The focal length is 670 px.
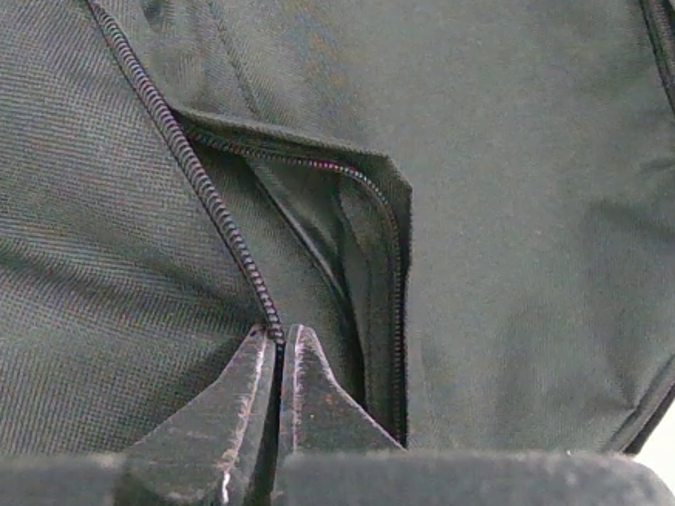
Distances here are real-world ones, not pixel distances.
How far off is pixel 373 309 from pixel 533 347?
7.4 centimetres

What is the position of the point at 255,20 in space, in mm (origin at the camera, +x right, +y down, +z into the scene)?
(-28, -80, 230)

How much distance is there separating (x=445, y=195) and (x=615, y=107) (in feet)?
0.288

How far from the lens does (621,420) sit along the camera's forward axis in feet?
0.830

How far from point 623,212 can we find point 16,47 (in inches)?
9.22

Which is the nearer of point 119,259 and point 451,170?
point 119,259

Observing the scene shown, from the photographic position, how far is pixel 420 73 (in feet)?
0.857

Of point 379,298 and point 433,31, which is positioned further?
point 433,31

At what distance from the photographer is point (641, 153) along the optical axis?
28.6cm

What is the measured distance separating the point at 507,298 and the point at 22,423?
0.565 feet

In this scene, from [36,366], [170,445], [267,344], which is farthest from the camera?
[36,366]

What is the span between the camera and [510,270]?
10.30 inches

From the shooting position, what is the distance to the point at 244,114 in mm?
222

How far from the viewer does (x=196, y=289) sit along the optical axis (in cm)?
19.5

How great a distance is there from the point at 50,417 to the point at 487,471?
0.169 m

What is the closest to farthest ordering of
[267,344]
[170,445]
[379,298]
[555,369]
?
[170,445] < [267,344] < [379,298] < [555,369]

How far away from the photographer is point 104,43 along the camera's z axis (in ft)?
0.624

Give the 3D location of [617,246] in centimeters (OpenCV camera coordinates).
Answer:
(11.5, -0.3, 27.8)

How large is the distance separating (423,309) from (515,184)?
0.228ft

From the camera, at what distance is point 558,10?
0.273m

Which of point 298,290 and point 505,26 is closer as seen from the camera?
point 298,290

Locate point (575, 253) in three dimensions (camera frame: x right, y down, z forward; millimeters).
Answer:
(96, 0, 273)

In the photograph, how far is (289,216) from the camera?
21.9cm
